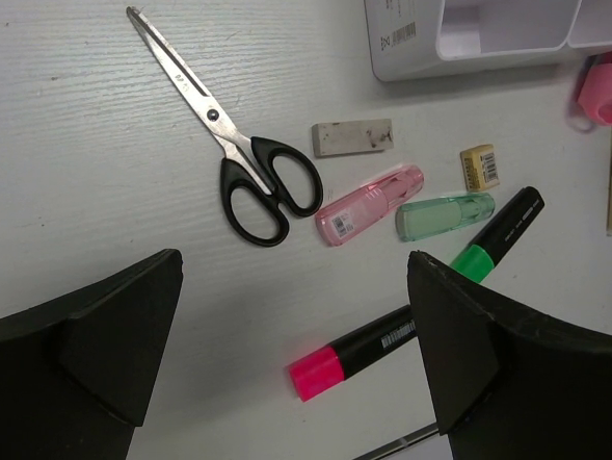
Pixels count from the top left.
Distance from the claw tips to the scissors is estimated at 117 millimeters.
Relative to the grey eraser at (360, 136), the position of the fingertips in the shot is lower.
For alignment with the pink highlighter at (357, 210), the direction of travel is right.
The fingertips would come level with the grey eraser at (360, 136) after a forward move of 128 millimeters.
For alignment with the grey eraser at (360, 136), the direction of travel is right.
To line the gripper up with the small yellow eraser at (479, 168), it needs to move 134 millimeters to the right.
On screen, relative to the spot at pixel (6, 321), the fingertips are higher.
